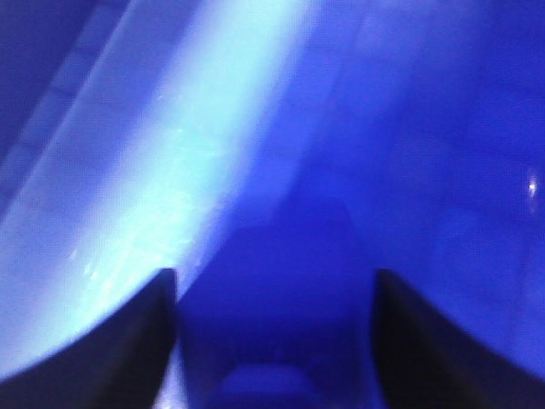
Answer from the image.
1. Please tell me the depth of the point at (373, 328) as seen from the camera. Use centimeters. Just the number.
11.0
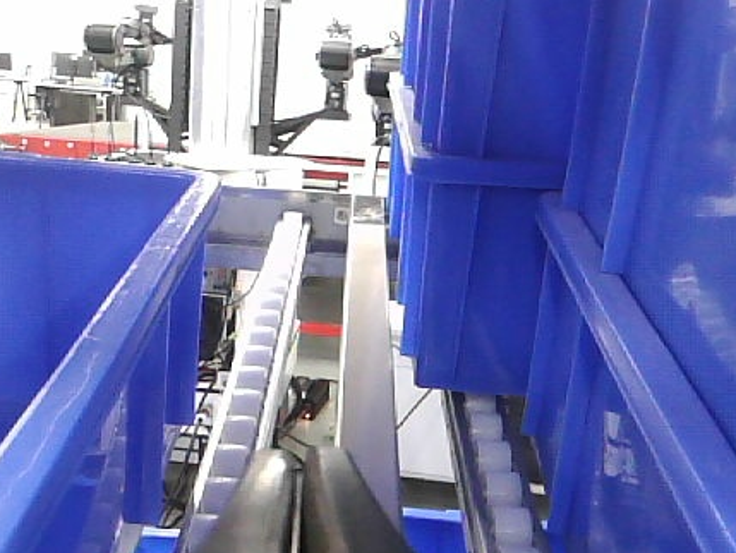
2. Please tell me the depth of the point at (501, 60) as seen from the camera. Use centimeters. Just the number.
52.1
